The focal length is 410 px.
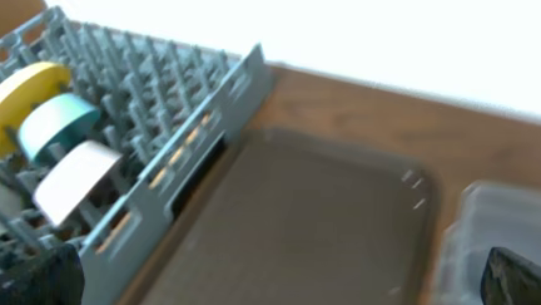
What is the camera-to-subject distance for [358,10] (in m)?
0.604

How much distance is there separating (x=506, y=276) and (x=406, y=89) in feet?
2.002

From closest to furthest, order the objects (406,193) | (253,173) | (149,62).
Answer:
1. (406,193)
2. (253,173)
3. (149,62)

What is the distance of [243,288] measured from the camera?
0.487m

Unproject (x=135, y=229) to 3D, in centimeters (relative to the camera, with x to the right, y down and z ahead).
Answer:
(-16.1, 9.1, 49.4)

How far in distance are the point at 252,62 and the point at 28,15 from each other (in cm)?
67.0

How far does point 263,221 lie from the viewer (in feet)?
1.788

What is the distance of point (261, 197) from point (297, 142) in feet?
0.368

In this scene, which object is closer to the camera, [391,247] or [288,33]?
[391,247]

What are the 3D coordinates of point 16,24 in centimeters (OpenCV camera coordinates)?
(-60.2, -30.4, 95.4)

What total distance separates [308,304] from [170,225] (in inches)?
8.28

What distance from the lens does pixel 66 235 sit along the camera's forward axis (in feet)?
1.816

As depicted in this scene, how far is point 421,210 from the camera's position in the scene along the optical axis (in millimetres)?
525

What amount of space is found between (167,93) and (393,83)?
389 millimetres

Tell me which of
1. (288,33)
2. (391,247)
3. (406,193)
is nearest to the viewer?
(391,247)

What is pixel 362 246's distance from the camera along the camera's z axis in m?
0.502

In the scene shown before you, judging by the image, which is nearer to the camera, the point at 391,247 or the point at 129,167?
the point at 391,247

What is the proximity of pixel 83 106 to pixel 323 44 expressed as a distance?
0.388 m

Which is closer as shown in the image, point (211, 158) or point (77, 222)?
point (77, 222)

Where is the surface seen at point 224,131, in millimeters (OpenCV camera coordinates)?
(-69, -33, 623)

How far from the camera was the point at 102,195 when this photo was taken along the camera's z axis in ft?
1.853

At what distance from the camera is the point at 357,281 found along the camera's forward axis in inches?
18.67

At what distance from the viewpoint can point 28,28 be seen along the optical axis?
789 millimetres
